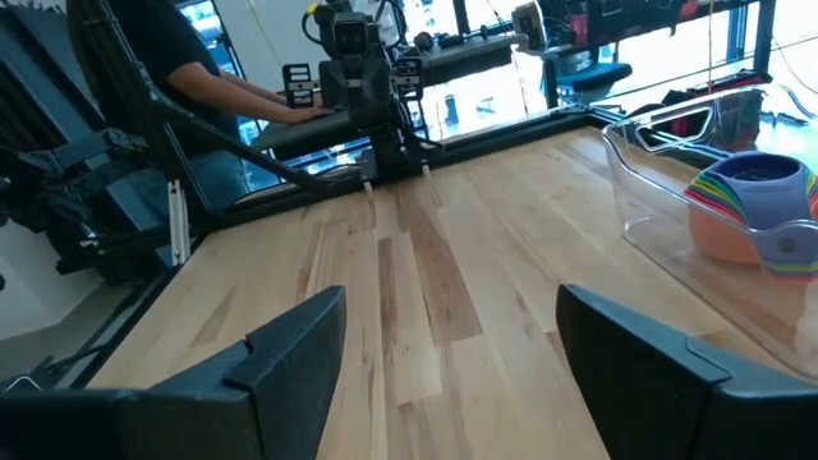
- The cups at (754,203): how far in front of the fingers, along the direction the hand points, in millimetres? Roughly is fine.
- Approx. 205 mm.
- I'm aiming for the cups at (754,203): left or right from here?
- Right.
